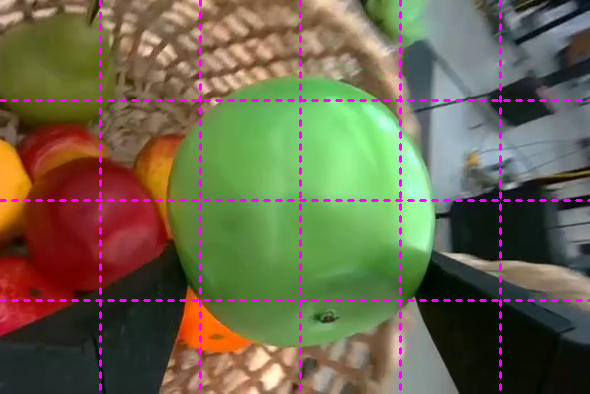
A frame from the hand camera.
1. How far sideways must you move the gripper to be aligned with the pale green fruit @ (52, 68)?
left 15.8 cm
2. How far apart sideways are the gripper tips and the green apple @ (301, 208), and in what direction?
left 0.4 cm
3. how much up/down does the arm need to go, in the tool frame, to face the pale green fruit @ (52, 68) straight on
up 5.5 cm
